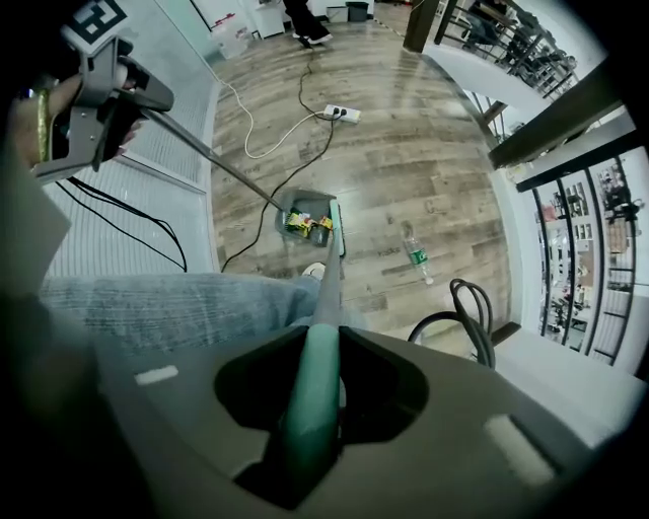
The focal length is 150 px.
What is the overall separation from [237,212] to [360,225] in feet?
2.23

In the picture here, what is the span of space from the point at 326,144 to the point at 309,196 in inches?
12.73

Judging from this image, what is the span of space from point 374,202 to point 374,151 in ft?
0.97

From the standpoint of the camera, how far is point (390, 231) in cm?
70.8

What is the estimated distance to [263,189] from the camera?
30.45 inches

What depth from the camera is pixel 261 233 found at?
0.78 meters

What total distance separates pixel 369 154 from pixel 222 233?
937 mm

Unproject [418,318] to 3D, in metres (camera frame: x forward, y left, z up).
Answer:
(0.692, -0.484, -0.330)

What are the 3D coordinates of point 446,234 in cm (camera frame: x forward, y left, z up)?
(67.6, -63.6, 10.7)

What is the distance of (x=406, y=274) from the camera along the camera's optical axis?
700 mm

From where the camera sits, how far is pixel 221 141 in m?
0.81

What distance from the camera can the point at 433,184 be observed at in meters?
0.68

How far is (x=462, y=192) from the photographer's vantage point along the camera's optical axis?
2.168 feet

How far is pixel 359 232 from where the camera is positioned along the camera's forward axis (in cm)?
72.4
